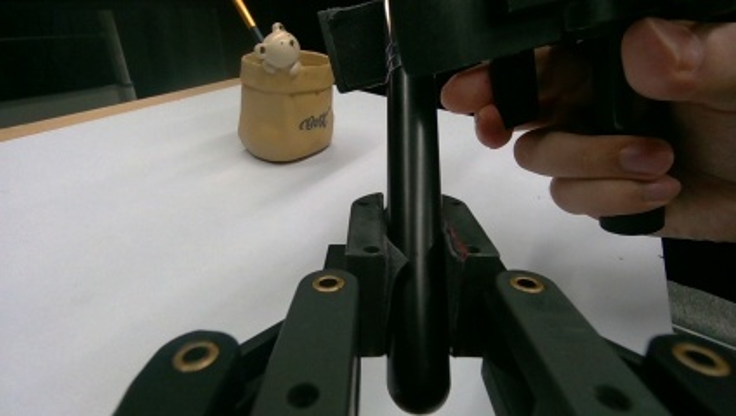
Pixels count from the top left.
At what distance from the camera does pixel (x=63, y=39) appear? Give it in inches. 52.1 inches
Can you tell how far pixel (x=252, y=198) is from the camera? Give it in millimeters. 273 millimeters
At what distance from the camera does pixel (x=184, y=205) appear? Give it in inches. 10.3 inches
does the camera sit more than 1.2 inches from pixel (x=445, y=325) Yep
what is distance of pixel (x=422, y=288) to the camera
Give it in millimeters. 77 millimeters
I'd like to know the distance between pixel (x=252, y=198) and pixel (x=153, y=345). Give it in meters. 0.128 meters
